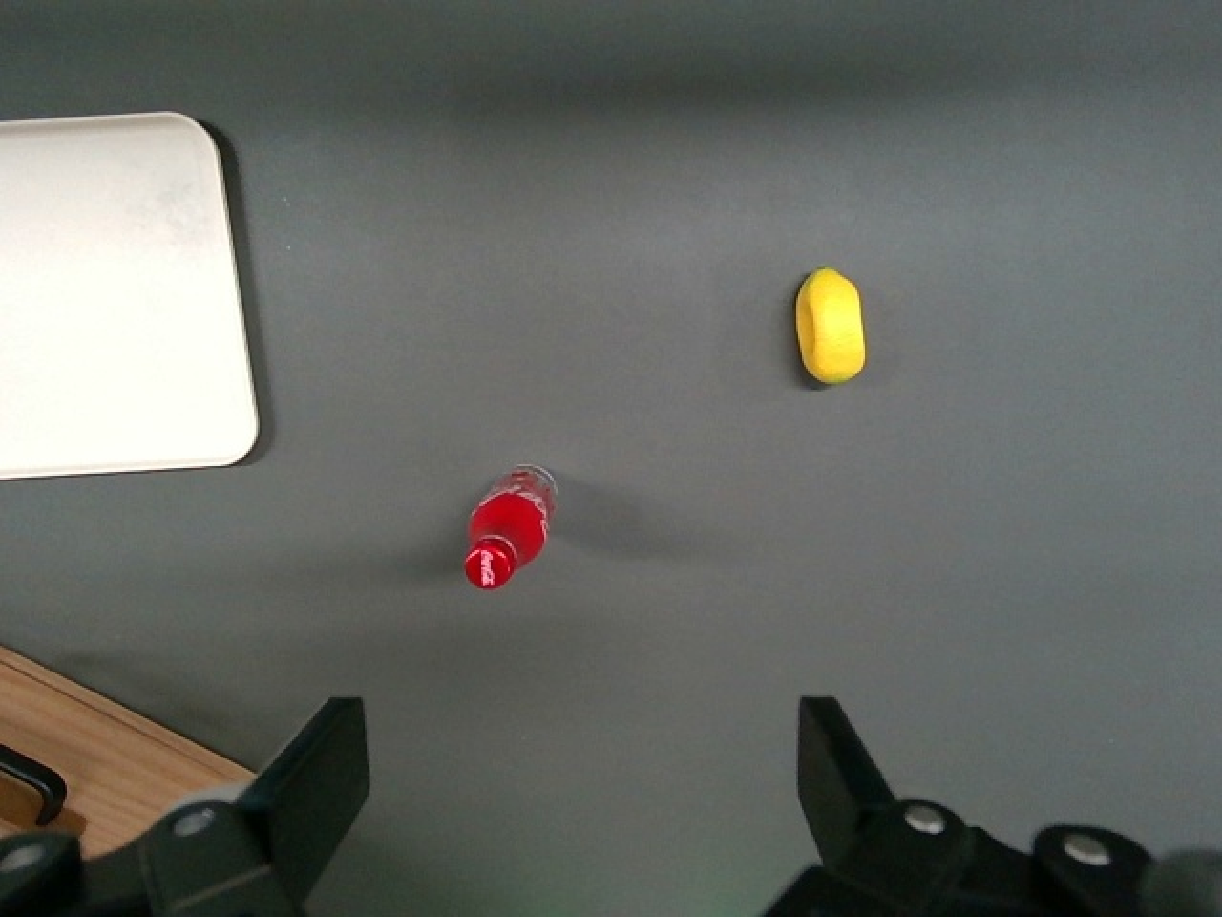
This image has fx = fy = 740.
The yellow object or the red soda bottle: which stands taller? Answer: The red soda bottle
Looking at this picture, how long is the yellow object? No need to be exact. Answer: 9 cm
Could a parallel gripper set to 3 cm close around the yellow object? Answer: Nope
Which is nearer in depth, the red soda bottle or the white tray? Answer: The red soda bottle
